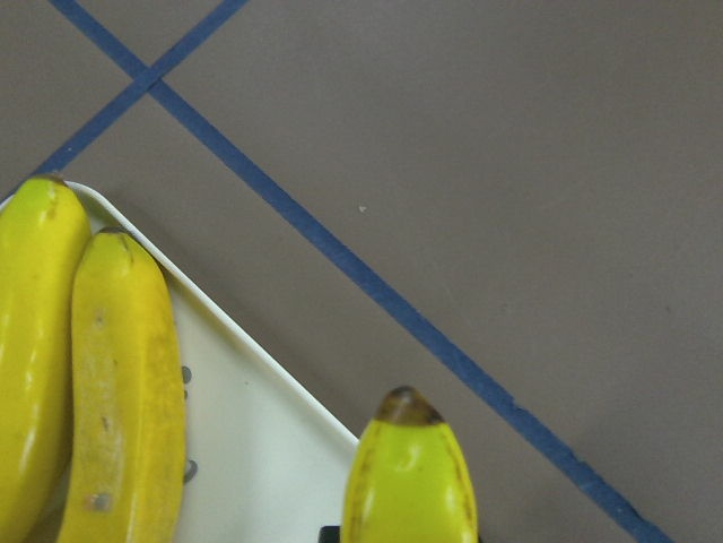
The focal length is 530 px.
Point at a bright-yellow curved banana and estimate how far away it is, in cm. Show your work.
Pixel: (43, 221)
Edge pixels: (45, 175), (45, 503)
Span in pixels = 503 - 175 = 328 px
Real span ≈ 12.9 cm
Depth = focal length * real span / span in pixels = 530 * 12.9 / 328 = 20.8 cm
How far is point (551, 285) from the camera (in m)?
0.237
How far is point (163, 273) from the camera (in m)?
0.242
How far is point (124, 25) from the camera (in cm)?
27.7
